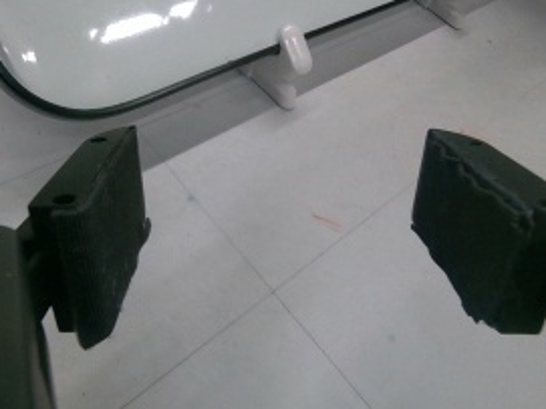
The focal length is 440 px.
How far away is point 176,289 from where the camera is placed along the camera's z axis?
152 mm

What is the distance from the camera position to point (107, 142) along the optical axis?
99 mm

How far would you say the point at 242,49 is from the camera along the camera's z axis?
18.2 cm

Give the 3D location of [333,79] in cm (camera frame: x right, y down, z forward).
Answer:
(3.3, -6.9, 24.1)

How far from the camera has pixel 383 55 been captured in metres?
0.267

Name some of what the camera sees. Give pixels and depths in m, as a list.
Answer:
- whiteboard (160, 9): 0.159 m

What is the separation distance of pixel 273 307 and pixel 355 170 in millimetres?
82

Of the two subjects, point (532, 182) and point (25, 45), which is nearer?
point (532, 182)

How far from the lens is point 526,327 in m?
0.086

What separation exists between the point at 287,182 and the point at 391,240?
5.1cm

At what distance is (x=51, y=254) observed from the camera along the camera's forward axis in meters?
0.079

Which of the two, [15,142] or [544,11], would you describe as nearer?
[15,142]

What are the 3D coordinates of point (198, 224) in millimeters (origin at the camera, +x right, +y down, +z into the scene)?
(-29, 8, 168)

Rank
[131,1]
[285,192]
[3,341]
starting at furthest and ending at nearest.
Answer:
[285,192] > [131,1] > [3,341]

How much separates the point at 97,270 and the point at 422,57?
255 mm

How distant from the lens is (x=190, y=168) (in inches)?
7.18

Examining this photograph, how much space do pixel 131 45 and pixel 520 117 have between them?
0.230 metres

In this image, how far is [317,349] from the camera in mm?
154
